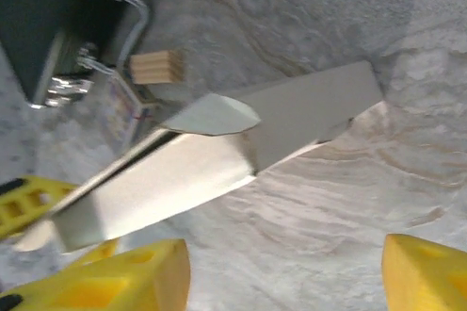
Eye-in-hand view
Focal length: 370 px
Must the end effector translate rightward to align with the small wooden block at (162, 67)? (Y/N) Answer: N
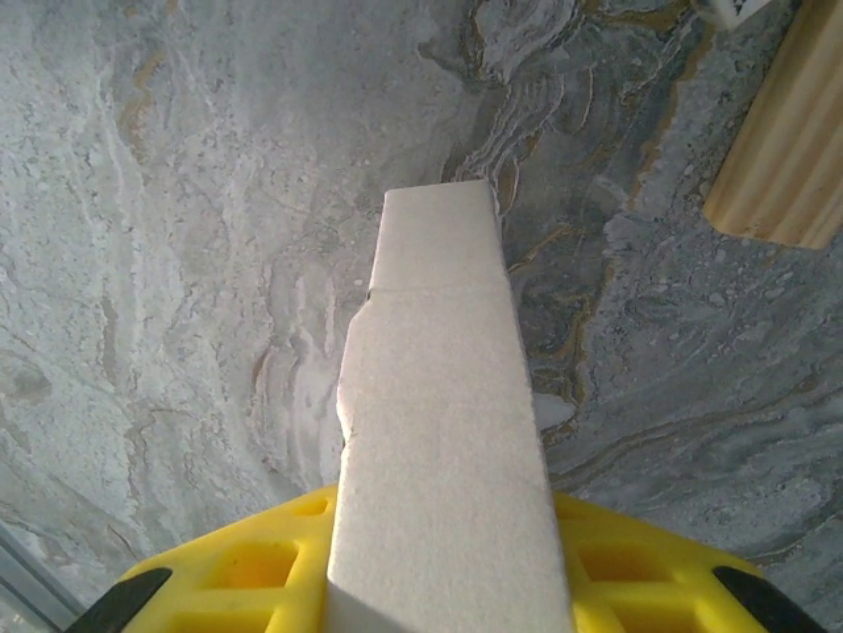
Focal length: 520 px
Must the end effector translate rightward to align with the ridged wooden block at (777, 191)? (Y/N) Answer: Y
